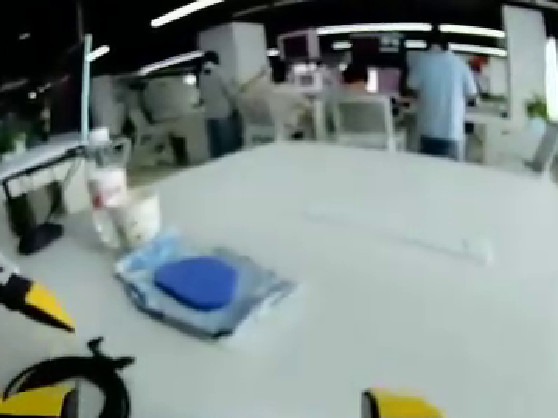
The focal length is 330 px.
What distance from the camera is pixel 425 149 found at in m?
2.48

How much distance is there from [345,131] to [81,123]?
2230 millimetres

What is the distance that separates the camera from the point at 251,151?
1047mm

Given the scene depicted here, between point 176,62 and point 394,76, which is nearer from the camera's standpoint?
point 394,76

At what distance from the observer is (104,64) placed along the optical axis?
4.60 m

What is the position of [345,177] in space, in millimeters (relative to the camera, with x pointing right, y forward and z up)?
(148, 716, 69)

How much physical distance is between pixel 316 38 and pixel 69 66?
3.06 m

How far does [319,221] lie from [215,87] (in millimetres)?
3285

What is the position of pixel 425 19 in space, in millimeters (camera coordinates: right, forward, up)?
(2537, 4391, 3122)

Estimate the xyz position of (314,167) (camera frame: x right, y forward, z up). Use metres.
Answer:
(0.090, 0.815, 0.104)

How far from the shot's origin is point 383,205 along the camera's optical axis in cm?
54.9

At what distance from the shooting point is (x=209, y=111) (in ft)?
11.55

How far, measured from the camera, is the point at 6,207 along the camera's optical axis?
4.206ft

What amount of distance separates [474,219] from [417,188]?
16.9cm

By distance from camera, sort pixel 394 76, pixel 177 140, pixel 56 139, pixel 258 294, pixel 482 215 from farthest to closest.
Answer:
pixel 177 140 → pixel 394 76 → pixel 56 139 → pixel 482 215 → pixel 258 294

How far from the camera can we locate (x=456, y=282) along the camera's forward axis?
0.33 metres

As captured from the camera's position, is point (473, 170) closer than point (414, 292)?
No

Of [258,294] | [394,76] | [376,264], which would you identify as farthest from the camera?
[394,76]

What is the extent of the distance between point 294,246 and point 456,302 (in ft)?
0.71

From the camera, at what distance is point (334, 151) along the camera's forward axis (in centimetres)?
99.0

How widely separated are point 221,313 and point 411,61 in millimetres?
2754

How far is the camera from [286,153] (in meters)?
0.99

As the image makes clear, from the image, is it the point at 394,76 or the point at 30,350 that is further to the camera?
the point at 394,76
